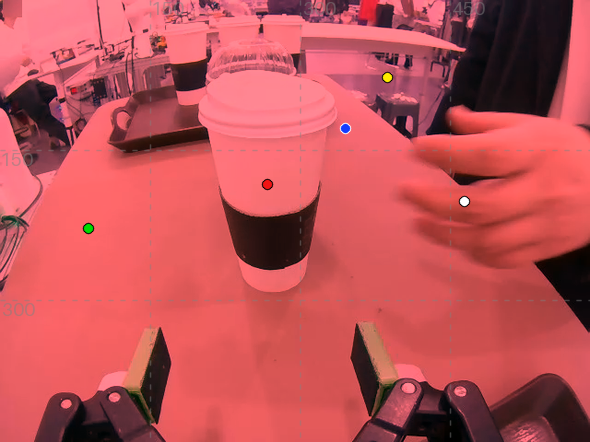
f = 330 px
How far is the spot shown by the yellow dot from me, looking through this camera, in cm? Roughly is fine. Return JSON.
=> {"value_cm": 414}
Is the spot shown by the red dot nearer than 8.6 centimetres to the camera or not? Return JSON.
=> {"value": false}
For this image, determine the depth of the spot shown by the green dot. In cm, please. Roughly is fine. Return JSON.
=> {"value_cm": 35}
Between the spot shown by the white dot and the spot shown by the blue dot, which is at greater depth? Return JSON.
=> {"value": "spot shown by the blue dot"}
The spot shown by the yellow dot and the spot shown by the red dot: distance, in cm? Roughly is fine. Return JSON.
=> {"value_cm": 462}
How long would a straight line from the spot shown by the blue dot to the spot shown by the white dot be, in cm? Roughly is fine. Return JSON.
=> {"value_cm": 41}
